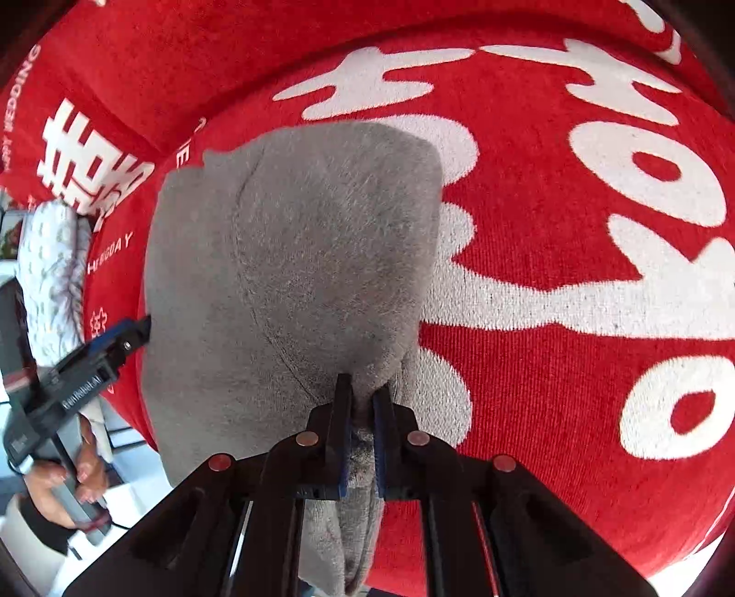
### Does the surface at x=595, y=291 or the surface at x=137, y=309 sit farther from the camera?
The surface at x=137, y=309

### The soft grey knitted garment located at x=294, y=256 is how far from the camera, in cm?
12.4 cm

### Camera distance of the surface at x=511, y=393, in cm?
11.5 cm

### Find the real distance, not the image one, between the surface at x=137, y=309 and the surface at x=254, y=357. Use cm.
36.4 cm

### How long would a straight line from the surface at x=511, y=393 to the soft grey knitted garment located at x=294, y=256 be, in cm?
12.0 cm

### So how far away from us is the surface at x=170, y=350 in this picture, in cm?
15.8 cm

